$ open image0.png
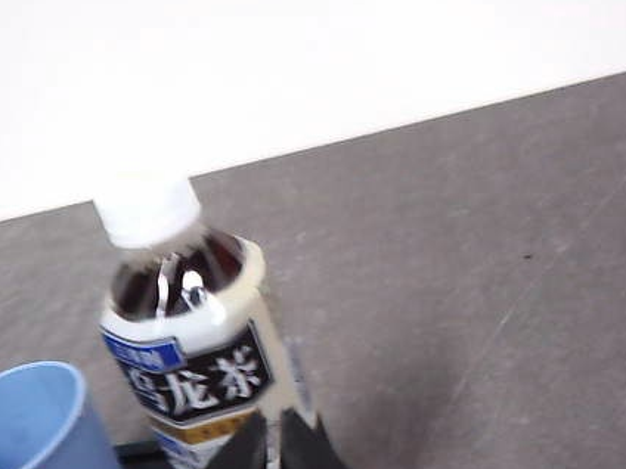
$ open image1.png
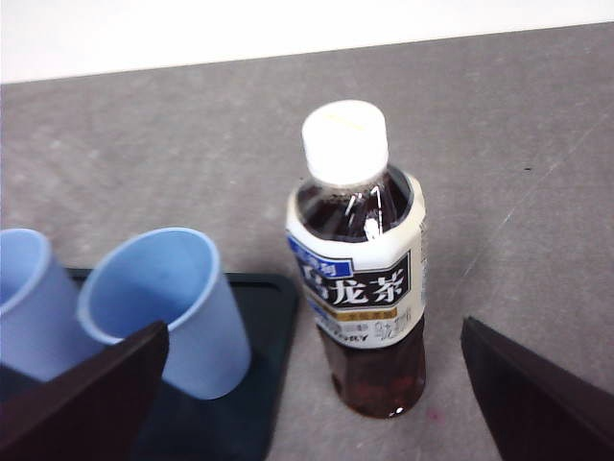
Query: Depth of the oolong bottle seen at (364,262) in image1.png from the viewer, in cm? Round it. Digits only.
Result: 16
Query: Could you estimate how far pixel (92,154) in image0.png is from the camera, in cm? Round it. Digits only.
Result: 74
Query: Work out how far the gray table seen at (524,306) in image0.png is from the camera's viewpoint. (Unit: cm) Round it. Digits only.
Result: 42
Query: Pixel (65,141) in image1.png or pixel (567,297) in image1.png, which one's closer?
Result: pixel (567,297) in image1.png
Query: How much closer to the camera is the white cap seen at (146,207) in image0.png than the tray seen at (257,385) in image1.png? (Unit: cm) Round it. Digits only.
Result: 10
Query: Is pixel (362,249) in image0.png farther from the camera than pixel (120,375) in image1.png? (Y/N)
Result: Y.
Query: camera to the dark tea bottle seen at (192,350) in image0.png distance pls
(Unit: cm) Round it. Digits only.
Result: 21
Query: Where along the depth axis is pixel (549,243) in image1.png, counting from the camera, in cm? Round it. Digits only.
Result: 35
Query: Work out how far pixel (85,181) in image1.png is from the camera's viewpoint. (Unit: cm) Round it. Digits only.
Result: 52
